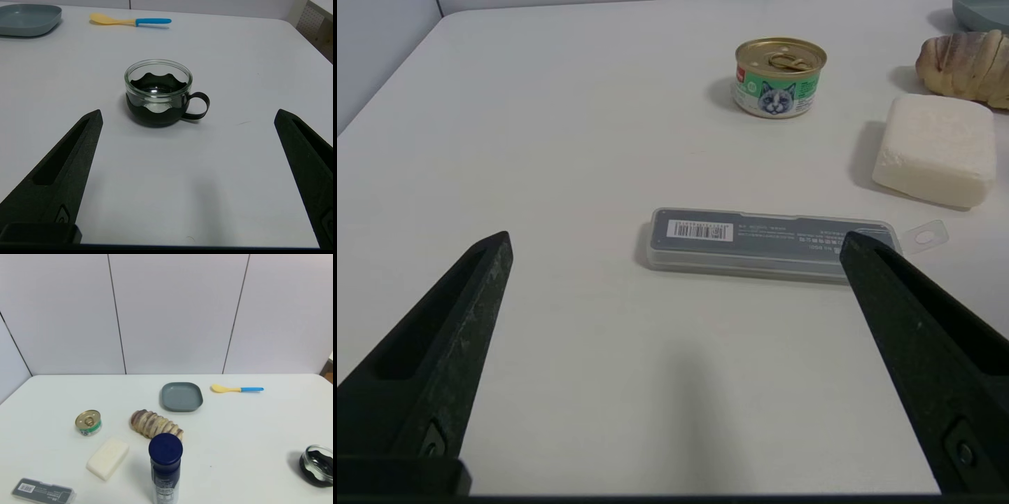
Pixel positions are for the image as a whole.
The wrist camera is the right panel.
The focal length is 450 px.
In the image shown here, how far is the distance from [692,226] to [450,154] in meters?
0.197

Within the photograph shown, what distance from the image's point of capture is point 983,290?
228 mm

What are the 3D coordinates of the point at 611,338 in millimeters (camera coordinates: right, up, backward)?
(-29, -40, -206)

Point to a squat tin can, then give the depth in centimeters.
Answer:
(779,78), 32.1 centimeters

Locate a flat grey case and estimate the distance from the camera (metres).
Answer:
(771, 242), 0.229 metres

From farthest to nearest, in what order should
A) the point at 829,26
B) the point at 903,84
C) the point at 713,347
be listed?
1. the point at 829,26
2. the point at 903,84
3. the point at 713,347

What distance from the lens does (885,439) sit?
17.5cm

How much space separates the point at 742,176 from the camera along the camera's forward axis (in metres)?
0.293

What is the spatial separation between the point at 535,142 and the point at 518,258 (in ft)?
0.391

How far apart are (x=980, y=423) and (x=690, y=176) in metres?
0.235

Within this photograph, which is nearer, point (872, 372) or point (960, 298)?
point (872, 372)

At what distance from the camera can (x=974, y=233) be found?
25.7 cm

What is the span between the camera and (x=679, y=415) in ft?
0.591

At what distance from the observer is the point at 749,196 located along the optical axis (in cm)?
27.9

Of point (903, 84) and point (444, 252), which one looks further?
point (903, 84)

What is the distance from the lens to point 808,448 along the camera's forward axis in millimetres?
172

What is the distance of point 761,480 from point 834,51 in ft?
1.305

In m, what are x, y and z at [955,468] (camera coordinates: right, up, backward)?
(0.048, -0.037, -0.080)

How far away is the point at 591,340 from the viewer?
0.204m
